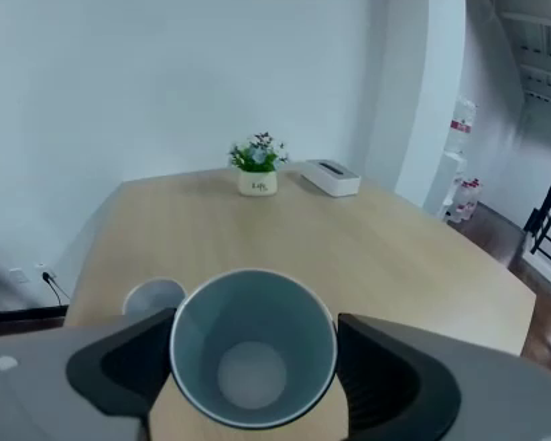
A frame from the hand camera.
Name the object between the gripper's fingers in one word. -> Cup
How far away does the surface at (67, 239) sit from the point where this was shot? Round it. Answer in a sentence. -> The distance from the camera to the surface at (67, 239) comes out to 0.64 m.
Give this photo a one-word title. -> Tabletop
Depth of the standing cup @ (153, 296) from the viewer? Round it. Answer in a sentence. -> The standing cup @ (153, 296) appears at a camera distance of 0.18 m.
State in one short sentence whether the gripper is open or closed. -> The gripper is partly open, with its fingers on either side of an object.
